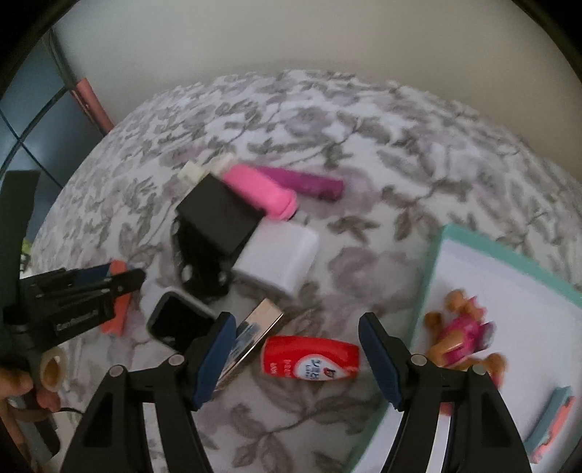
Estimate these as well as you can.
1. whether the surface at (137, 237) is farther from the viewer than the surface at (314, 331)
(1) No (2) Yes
(2)
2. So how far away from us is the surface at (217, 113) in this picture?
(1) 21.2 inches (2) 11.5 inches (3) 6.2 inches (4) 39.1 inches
(2)
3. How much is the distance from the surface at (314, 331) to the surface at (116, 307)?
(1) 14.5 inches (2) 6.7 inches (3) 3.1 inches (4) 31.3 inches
(2)
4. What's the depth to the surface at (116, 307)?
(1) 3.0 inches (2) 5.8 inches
(2)
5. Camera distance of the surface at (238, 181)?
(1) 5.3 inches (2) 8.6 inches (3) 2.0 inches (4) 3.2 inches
(1)
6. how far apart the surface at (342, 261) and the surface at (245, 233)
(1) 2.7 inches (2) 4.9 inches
(1)
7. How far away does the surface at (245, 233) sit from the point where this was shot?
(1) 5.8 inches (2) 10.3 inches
(1)
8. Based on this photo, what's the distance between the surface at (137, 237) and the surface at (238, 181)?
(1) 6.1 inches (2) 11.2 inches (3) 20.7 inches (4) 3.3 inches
(1)
